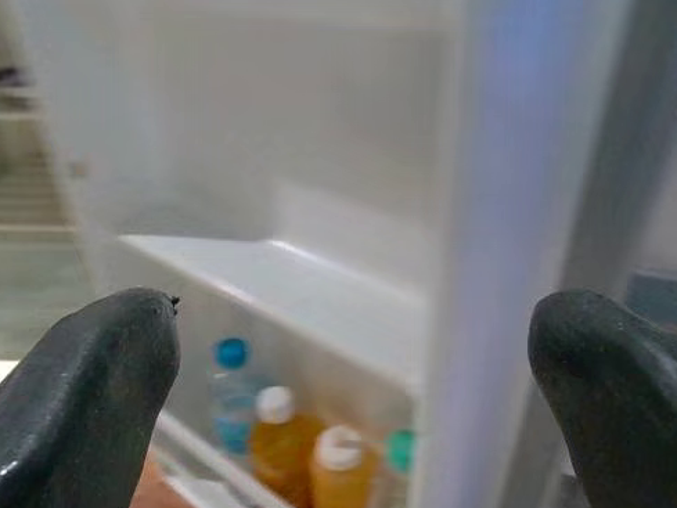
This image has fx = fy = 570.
The camera is separated from the surface at (442, 406) by 0.29 m.
The camera is separated from the surface at (53, 101) by 0.42 m.
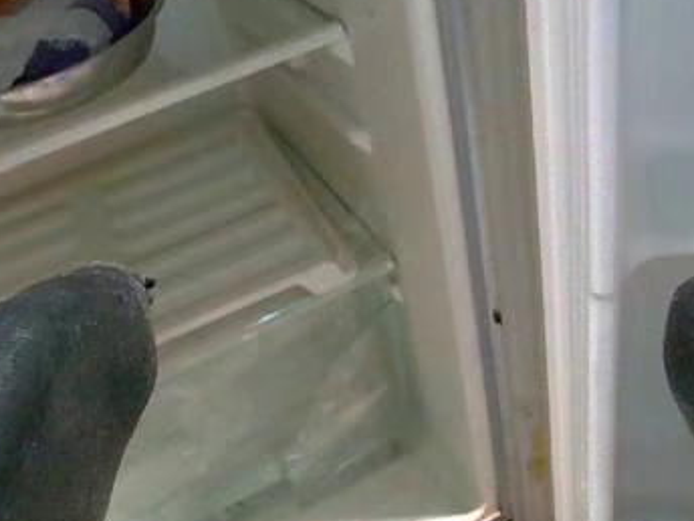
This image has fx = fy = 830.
The camera is separated from the surface at (184, 269) by 0.59 m.
The camera is separated from the surface at (69, 239) by 0.64 m.
